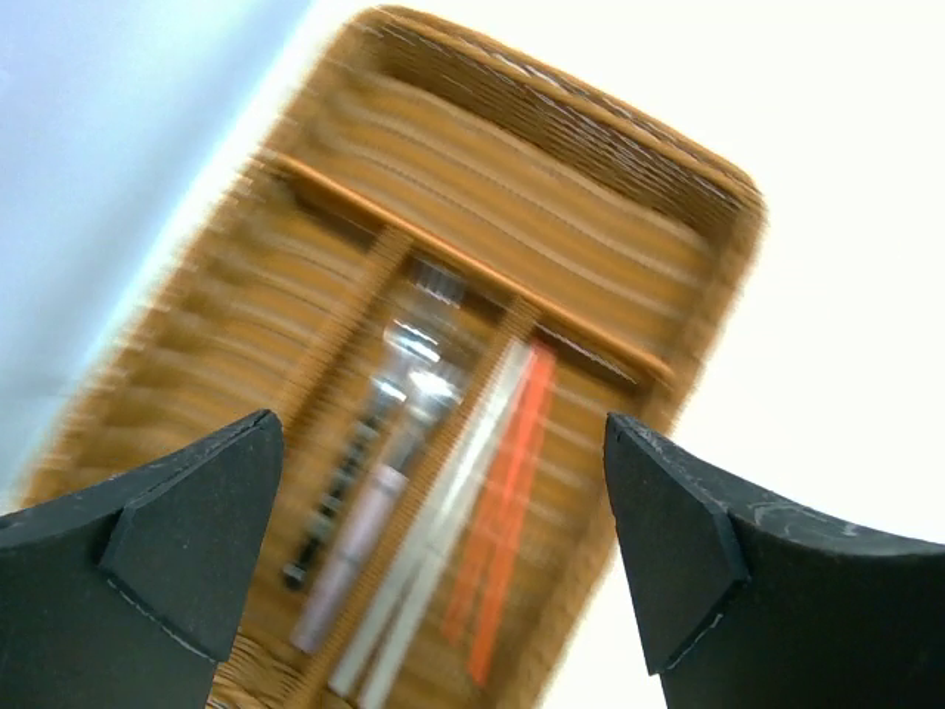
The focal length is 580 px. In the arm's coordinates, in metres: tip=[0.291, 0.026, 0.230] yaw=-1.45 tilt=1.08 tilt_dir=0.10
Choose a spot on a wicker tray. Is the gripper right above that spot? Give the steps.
Wicker tray: at (598, 235)
Spot straight below the gripper: (445, 454)
Gap right in the image ≈ 0.100 m
Gap up in the image ≈ 0.143 m
Image right, in the arm's axes = (cos(yaw), sin(yaw)) = (cos(-1.45), sin(-1.45)) = (0.121, -0.993)
Image up, in the arm's axes = (-sin(yaw), cos(yaw)) = (0.993, 0.121)
Move = gap right × image right + gap up × image up = 0.100 × (0.121, -0.993) + 0.143 × (0.993, 0.121) = (0.154, -0.082) m
Target = tip + move = (0.291, 0.026) + (0.154, -0.082) = (0.445, -0.056) m
Length of the move = √(0.154² + (-0.082)²) = 0.174 m
Lined up (within 0.02 m)? 0.174 ≥ 0.02, so no
